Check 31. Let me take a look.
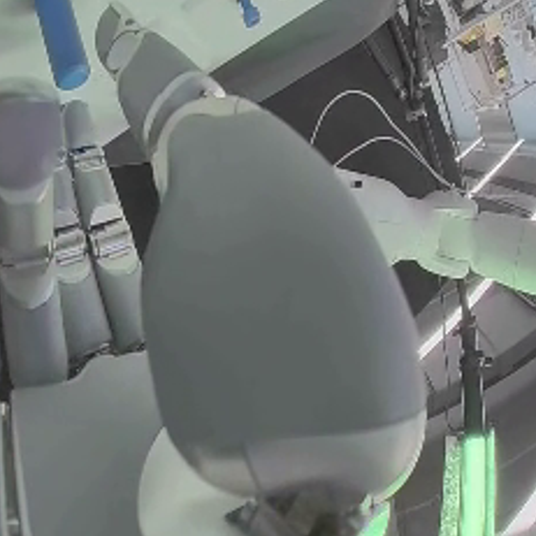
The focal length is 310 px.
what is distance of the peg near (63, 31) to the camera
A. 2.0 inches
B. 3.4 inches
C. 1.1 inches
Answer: B
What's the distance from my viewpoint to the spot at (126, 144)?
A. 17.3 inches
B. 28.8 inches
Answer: A
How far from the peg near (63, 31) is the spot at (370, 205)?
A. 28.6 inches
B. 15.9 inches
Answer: B
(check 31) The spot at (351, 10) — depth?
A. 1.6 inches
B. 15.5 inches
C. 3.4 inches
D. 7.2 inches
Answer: B
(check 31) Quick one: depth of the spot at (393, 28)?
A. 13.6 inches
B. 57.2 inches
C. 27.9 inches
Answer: C
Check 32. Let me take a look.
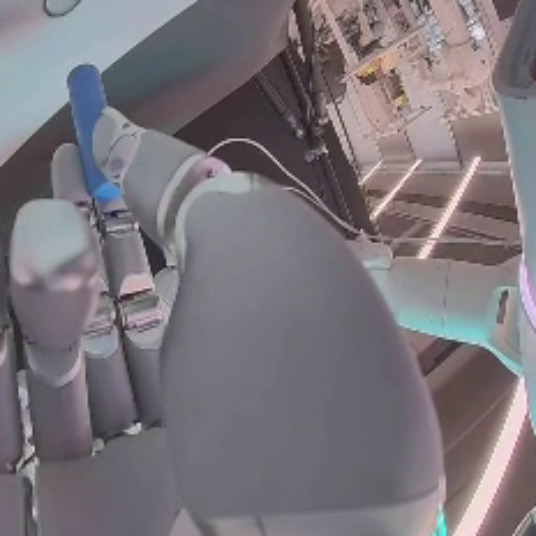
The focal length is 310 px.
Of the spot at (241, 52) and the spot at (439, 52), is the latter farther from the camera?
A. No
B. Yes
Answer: B
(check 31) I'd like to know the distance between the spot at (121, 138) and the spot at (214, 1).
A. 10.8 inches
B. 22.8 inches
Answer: A
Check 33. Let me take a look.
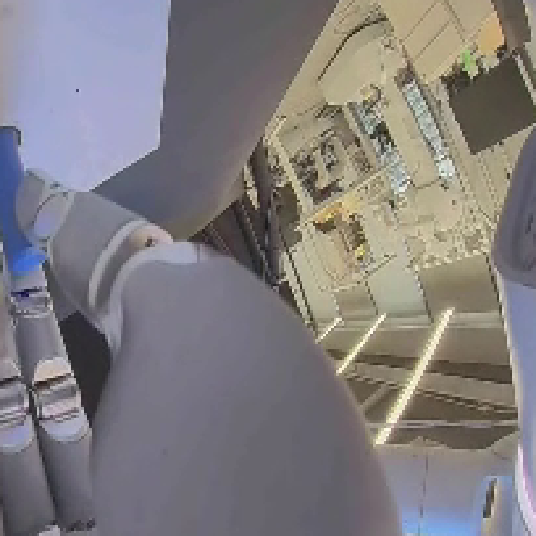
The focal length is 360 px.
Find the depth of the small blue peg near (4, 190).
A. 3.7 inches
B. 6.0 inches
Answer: A
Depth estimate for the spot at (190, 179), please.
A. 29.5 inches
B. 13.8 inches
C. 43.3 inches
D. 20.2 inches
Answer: B
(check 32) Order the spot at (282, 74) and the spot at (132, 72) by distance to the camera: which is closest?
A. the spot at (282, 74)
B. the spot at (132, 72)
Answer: B
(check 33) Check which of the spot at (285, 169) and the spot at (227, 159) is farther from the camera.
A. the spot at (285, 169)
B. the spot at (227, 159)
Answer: A
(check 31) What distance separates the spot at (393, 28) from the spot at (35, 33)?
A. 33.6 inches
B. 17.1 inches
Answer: A
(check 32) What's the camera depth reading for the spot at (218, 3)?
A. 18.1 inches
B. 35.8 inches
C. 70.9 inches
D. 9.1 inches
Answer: D
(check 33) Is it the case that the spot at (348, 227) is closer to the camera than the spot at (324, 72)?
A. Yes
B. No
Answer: B
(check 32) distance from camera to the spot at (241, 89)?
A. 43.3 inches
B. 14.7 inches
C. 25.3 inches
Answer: C
